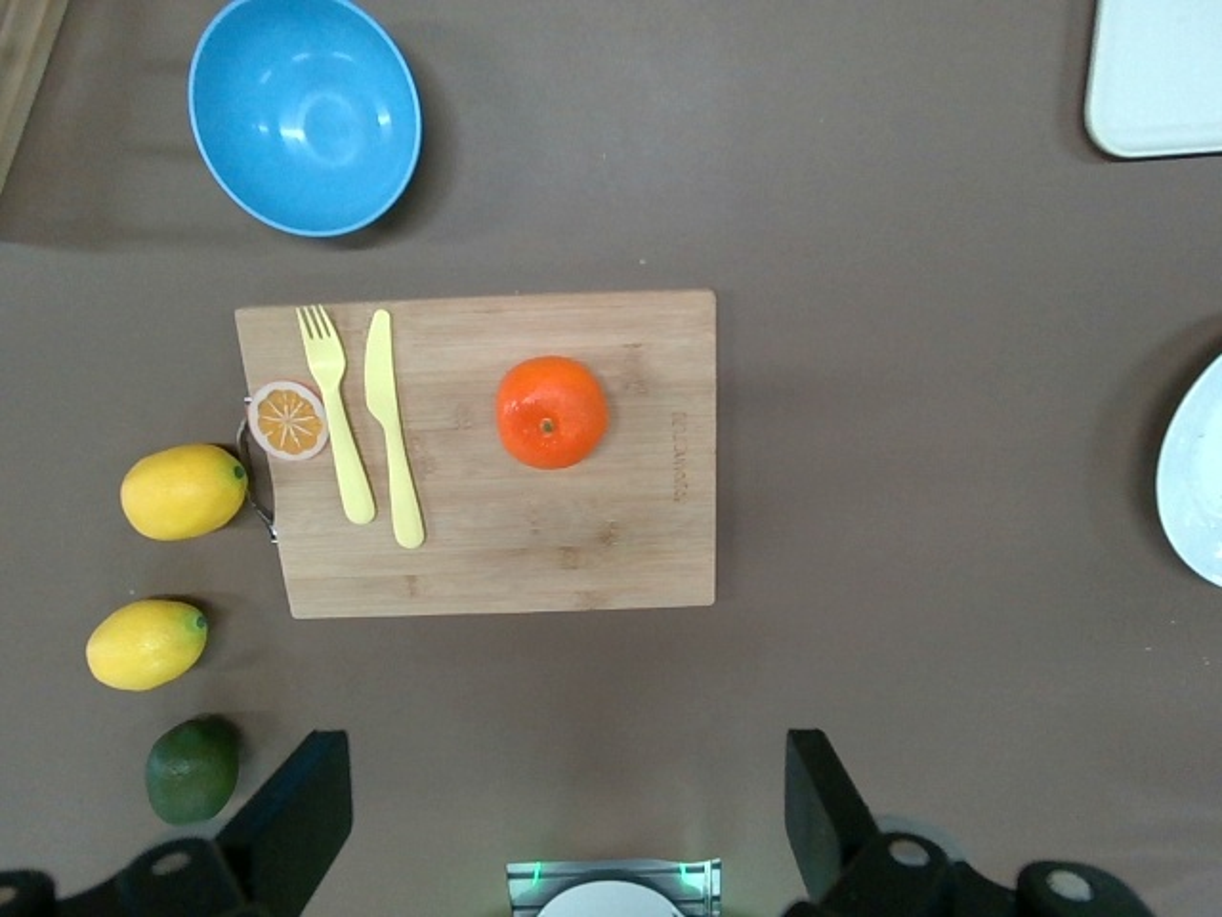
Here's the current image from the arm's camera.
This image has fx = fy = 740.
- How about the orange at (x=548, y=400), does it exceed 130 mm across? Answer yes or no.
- no
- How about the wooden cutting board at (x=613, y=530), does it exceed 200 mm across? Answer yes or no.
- yes
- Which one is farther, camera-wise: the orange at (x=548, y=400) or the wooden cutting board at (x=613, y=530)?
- the wooden cutting board
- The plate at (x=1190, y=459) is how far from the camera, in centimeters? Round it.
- ~54 cm
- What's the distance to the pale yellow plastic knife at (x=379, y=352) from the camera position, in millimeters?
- ~510 mm
